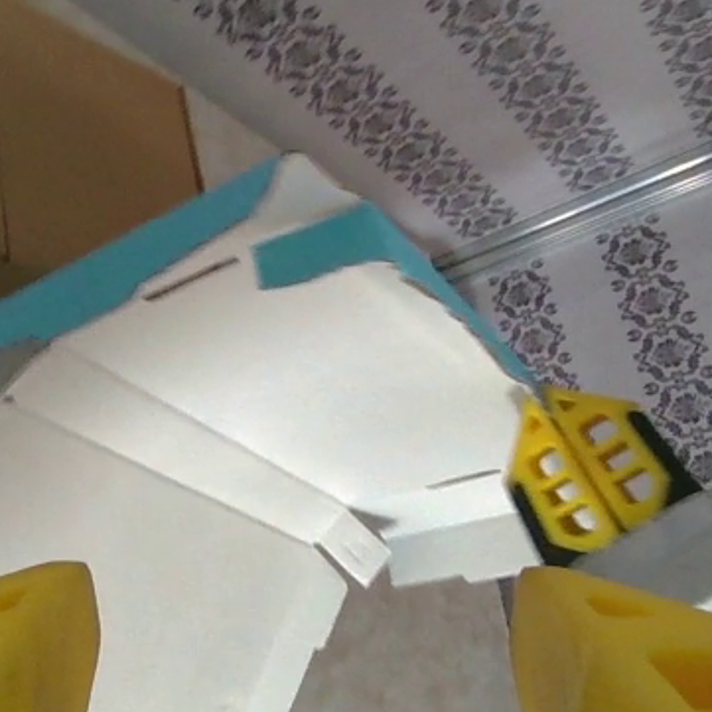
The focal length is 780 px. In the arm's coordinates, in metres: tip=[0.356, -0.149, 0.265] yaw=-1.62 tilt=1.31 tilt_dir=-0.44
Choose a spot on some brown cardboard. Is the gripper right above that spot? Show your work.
Brown cardboard: at (46, 156)
Spot straight below the gripper: left of the image
Gap right in the image ≈ 0.054 m
Gap up in the image ≈ 0.256 m
Image right, in the arm's axes = (cos(yaw), sin(yaw)) = (cos(-1.62), sin(-1.62)) = (-0.049, -0.999)
Image up, in the arm's axes = (-sin(yaw), cos(yaw)) = (0.999, -0.049)
Move = gap right × image right + gap up × image up = 0.054 × (-0.049, -0.999) + 0.256 × (0.999, -0.049) = (0.253, -0.066) m
Target = tip + move = (0.356, -0.149) + (0.253, -0.066) = (0.609, -0.215) m
Length of the move = √(0.253² + (-0.066)²) = 0.261 m
Lined up (within 0.02 m)? 0.261 ≥ 0.02, so no
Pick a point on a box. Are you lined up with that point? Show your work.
Box: at (213, 432)
Spot straight below the gripper: left of the image
Gap right in the image ≈ 0.129 m
Gap up in the image ≈ 0.123 m
Image right, in the arm's axes = (cos(yaw), sin(yaw)) = (cos(-1.62), sin(-1.62)) = (-0.049, -0.999)
Image up, in the arm's axes = (-sin(yaw), cos(yaw)) = (0.999, -0.049)
Move = gap right × image right + gap up × image up = 0.129 × (-0.049, -0.999) + 0.123 × (0.999, -0.049) = (0.117, -0.135) m
Target = tip + move = (0.356, -0.149) + (0.117, -0.135) = (0.473, -0.284) m
Length of the move = √(0.117² + (-0.135)²) = 0.179 m
Lined up (within 0.02 m)? 0.179 ≥ 0.02, so no
